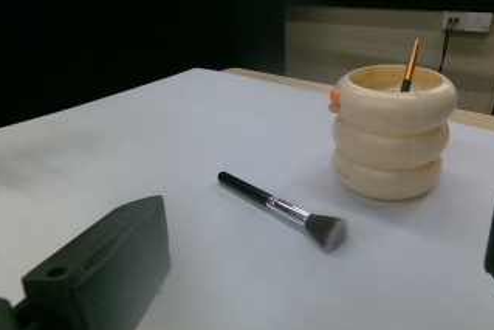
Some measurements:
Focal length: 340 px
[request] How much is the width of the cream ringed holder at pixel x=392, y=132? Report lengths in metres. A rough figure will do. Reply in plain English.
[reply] The cream ringed holder at pixel x=392, y=132 is roughly 0.09 m across.
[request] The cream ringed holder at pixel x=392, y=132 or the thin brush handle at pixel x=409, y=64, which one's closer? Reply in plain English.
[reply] Comparing how far the thin brush handle at pixel x=409, y=64 and the cream ringed holder at pixel x=392, y=132 are from the camera, the nearer is the cream ringed holder.
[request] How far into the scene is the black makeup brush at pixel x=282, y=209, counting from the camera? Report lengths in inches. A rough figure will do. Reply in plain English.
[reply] The black makeup brush at pixel x=282, y=209 sits 11 in from the camera.
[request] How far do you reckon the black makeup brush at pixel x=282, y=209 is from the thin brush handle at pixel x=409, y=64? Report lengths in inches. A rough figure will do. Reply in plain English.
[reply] The vector from the black makeup brush at pixel x=282, y=209 to the thin brush handle at pixel x=409, y=64 has a length of 7 in.
